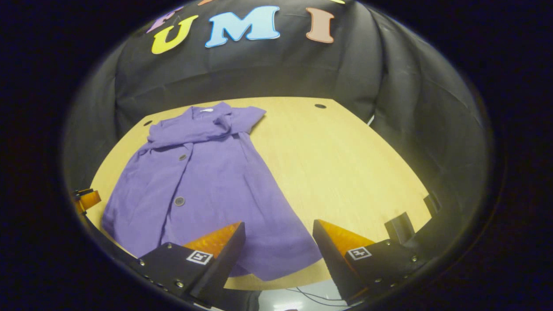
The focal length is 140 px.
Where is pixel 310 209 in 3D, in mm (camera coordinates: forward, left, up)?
(196, -51, -92)

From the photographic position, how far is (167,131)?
314 millimetres

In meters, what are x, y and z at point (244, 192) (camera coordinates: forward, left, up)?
(0.210, 0.049, -0.065)

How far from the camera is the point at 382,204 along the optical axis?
0.191 m

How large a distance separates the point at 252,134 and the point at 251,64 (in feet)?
1.472

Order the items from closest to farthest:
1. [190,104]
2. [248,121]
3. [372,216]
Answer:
[372,216], [248,121], [190,104]

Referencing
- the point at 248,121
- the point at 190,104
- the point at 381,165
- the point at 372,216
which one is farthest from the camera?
the point at 190,104

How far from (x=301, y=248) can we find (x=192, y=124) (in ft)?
1.332

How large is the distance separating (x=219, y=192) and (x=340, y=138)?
32.7 cm

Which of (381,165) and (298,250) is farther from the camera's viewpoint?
(381,165)

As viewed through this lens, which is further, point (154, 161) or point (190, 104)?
point (190, 104)

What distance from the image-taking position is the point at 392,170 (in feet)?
0.856

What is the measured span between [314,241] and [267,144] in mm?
243

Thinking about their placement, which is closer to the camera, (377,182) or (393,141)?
(377,182)

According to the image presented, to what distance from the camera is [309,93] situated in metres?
0.654

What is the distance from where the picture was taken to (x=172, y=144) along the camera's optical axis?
0.927 feet

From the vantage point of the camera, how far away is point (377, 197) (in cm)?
20.4

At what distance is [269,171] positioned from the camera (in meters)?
0.249

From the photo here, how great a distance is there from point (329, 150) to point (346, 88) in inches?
21.54

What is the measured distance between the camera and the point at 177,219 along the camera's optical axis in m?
0.153

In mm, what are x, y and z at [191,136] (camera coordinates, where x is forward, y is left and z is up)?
(303, 210, 55)

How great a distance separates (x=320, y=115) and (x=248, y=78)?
0.399 m

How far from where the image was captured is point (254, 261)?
123 millimetres
